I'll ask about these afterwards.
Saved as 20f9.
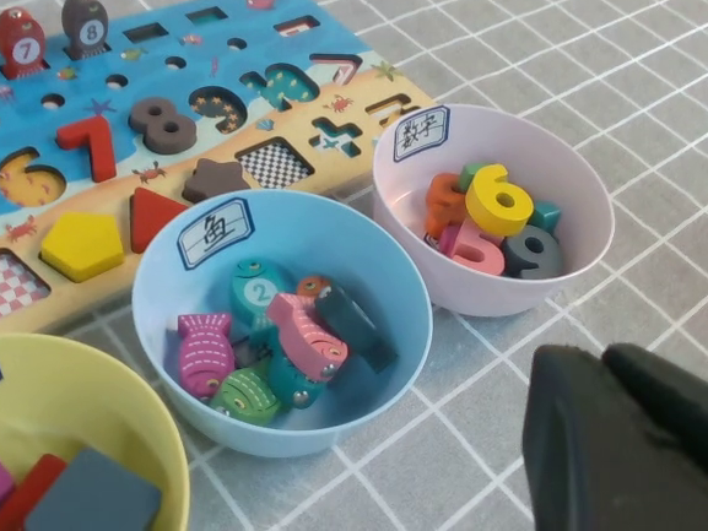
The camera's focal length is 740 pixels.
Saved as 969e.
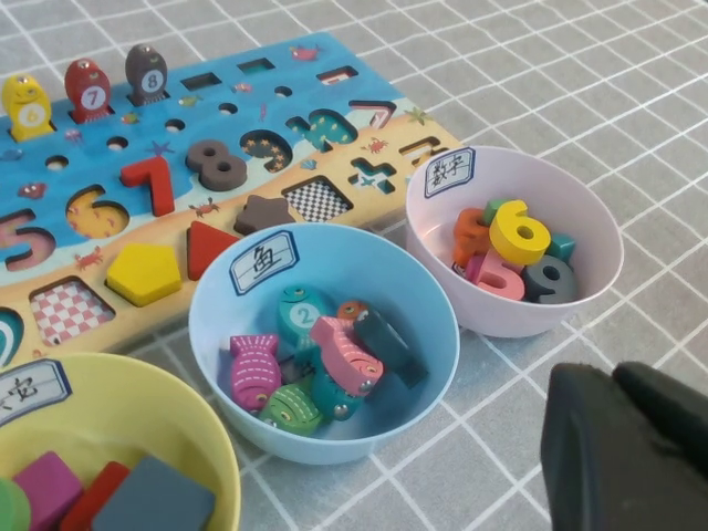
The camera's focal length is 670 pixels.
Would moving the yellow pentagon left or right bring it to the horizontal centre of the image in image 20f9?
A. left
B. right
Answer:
B. right
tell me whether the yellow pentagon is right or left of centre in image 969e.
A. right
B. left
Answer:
B. left
